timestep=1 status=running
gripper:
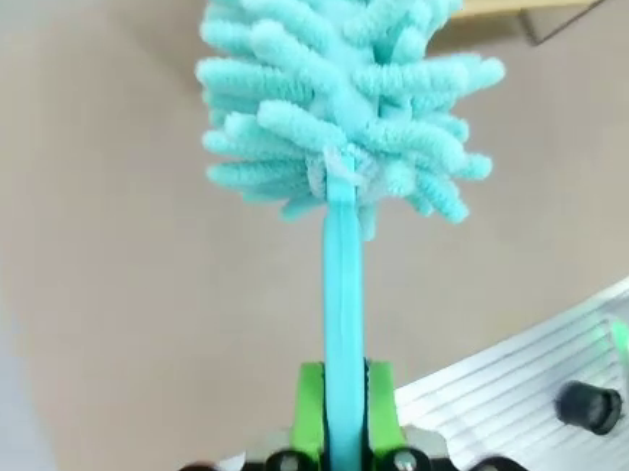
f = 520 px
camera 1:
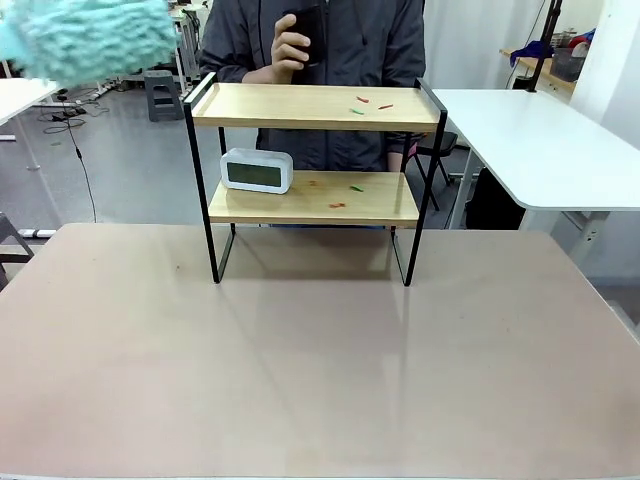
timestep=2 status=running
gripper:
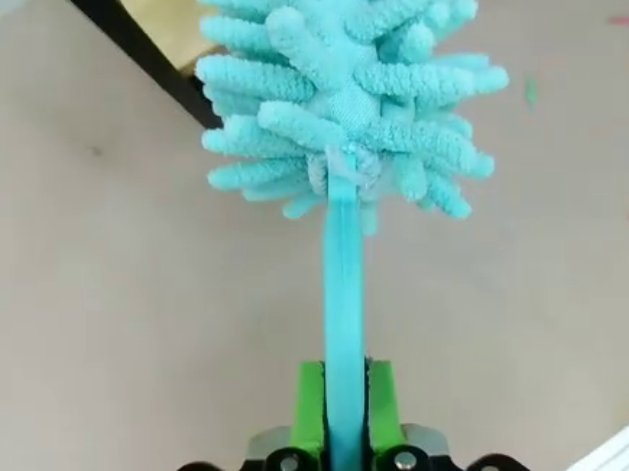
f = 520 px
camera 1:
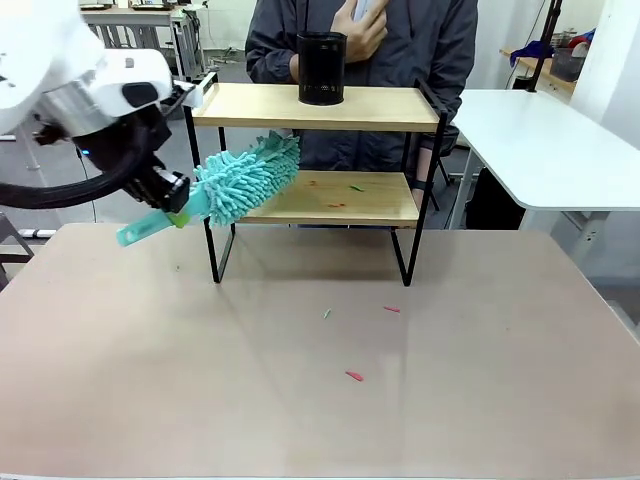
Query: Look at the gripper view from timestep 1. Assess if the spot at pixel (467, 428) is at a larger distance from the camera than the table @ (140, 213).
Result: yes
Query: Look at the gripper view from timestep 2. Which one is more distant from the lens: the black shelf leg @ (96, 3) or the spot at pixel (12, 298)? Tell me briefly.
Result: The spot at pixel (12, 298) is farther.
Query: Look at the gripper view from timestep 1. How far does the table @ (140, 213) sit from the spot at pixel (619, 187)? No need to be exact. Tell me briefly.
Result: That's roughly 69 cm.
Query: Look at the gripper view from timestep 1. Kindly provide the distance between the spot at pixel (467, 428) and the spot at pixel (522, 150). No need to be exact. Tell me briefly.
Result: About 45 cm apart.
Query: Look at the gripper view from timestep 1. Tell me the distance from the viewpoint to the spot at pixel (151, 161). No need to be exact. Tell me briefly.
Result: It's about 59 cm away.
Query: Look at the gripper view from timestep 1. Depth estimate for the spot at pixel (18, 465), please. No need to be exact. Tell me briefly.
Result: I'd say 98 cm.
